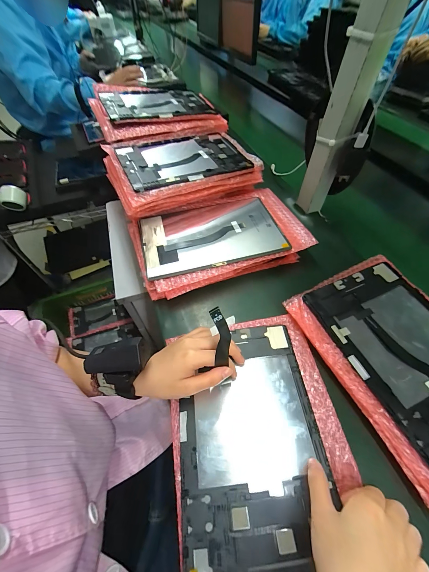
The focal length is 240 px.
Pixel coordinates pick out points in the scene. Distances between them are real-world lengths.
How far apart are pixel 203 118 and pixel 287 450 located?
643 millimetres

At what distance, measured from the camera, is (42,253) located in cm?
132.8

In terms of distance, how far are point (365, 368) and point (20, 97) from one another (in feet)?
4.518

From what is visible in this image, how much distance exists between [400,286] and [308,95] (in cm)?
94.3

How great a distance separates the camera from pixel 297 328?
35.6 cm

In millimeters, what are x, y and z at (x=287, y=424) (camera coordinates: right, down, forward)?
(88, 168, 286)

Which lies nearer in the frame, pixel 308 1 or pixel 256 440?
pixel 256 440

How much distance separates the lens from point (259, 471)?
263 millimetres

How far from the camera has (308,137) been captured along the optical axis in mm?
473

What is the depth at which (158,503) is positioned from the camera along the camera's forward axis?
378 mm

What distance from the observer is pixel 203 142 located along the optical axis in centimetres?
52.7

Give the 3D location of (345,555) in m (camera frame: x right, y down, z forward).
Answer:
(0.098, 0.202, 0.177)

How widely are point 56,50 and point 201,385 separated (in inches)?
52.19

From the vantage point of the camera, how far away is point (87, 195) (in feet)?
2.608

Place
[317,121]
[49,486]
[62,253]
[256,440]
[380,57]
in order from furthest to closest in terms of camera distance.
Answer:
[62,253] > [317,121] > [380,57] > [256,440] > [49,486]

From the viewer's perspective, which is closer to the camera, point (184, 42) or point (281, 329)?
point (281, 329)

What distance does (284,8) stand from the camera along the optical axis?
1667 mm

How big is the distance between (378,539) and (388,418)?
0.122 m

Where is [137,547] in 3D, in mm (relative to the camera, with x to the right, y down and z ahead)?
(-110, 372, 336)

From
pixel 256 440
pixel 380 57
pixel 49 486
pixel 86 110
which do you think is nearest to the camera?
pixel 49 486

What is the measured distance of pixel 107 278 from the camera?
1.126 metres
